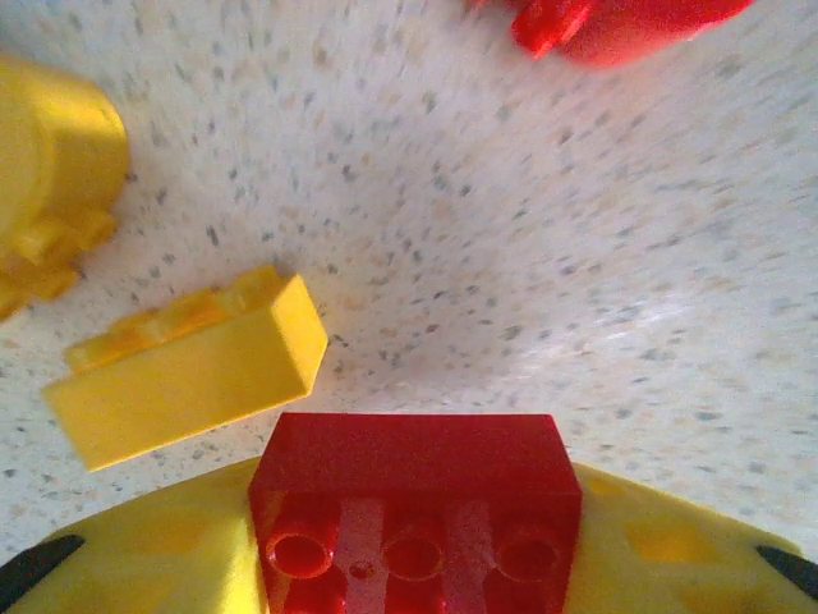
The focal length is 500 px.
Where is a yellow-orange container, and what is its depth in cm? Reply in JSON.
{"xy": [64, 140], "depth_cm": 8.7}
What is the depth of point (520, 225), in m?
0.120
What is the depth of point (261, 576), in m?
0.074
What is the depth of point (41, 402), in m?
0.127
